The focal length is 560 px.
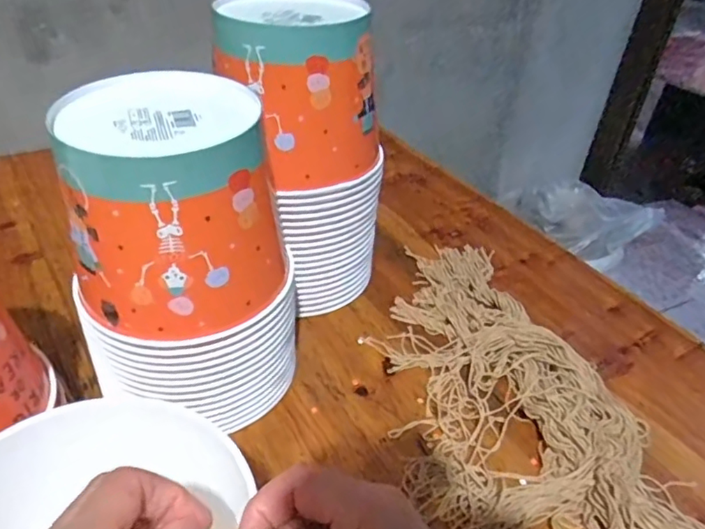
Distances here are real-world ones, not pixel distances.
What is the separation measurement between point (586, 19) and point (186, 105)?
1128 mm

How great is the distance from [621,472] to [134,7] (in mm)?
792

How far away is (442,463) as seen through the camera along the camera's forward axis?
437 mm

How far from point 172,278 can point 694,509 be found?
1.379 ft

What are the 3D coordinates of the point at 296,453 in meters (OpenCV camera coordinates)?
(-0.045, 0.151, 0.445)

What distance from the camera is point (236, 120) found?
360 mm

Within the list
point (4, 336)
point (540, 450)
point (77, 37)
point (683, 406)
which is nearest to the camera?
point (4, 336)

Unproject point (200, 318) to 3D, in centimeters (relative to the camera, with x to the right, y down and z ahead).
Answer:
(-10.2, 3.6, 37.4)

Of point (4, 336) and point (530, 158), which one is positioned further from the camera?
point (530, 158)

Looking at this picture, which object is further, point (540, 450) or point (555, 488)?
point (540, 450)

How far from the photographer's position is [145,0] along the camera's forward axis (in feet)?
2.498

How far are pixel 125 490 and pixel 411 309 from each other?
1.282 ft

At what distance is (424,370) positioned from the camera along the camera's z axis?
51.4 centimetres

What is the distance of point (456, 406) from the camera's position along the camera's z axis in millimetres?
481

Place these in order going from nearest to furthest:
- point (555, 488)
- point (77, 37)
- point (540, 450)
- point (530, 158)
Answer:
point (555, 488), point (540, 450), point (77, 37), point (530, 158)

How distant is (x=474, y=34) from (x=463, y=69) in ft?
0.268

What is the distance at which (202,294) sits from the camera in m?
0.366

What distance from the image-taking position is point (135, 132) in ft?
1.156

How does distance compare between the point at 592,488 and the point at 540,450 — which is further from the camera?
the point at 540,450

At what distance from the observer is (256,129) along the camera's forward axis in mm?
358

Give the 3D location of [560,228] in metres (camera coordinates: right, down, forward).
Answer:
(0.470, -0.081, 1.260)

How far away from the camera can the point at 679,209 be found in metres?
2.565

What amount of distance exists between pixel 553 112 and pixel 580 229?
0.273 metres
